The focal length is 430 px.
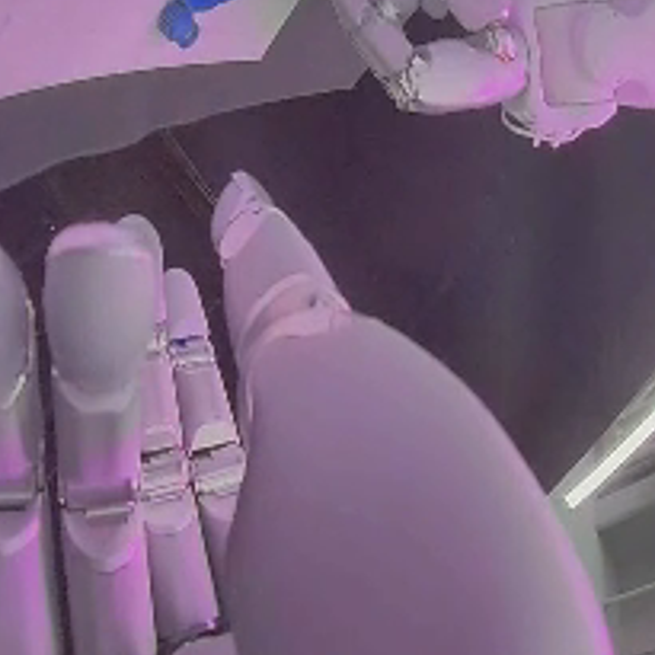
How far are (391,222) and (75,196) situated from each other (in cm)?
60.5

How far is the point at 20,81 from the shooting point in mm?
181

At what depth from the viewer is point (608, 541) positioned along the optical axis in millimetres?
2393

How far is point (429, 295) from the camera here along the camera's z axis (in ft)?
3.042

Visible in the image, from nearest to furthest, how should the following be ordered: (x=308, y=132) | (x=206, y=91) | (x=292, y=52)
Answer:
1. (x=206, y=91)
2. (x=292, y=52)
3. (x=308, y=132)

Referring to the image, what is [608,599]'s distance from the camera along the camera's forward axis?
212.3 cm

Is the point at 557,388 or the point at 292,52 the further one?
the point at 557,388

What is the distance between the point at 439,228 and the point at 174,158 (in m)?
0.547

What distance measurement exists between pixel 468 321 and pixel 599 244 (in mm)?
336

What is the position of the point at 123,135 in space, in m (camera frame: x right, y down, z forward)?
(-0.159, -0.124, 0.306)

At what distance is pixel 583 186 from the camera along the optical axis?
819 millimetres

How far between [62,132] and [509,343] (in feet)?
3.098

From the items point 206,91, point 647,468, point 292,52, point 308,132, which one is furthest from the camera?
point 647,468

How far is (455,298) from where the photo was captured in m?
0.928

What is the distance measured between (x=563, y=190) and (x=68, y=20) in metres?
0.908

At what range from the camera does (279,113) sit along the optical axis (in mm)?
804

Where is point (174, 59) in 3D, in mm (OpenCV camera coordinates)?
(-111, -161, 287)

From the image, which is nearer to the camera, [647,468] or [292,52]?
[292,52]

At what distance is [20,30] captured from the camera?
158mm

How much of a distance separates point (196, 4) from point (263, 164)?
2.034 feet

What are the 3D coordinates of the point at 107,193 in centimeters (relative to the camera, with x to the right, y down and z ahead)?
(-39.5, -20.1, 71.0)

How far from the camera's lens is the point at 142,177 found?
766mm

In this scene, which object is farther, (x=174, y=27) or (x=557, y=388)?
(x=557, y=388)
